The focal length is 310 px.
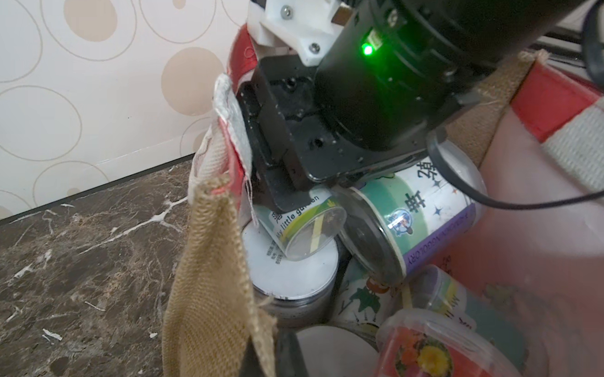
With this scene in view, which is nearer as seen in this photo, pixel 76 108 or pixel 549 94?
pixel 549 94

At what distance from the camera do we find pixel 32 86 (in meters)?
0.354

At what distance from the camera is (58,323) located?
300mm

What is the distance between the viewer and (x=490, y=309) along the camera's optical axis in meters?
0.200

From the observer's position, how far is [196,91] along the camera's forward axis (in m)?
0.481

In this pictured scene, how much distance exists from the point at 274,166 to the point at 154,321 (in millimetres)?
250

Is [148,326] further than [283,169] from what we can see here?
Yes

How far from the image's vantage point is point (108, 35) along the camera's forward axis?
1.221ft

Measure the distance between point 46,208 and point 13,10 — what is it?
0.242 metres

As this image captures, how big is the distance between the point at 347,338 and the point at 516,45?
6.92 inches

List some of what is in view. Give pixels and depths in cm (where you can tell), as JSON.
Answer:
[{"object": "canvas bag", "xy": [216, 294]}, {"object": "seed jar", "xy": [307, 223], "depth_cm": 20.9}]

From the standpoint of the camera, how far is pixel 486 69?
110 millimetres

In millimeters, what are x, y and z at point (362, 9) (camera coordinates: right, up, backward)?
(23, 65, -118)

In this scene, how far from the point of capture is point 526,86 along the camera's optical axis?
199 mm

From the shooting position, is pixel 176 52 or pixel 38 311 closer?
pixel 38 311

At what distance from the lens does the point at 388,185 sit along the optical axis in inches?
8.68

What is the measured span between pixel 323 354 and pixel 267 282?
61 millimetres

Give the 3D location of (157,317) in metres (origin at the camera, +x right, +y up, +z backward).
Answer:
(-0.152, -0.126, -0.312)
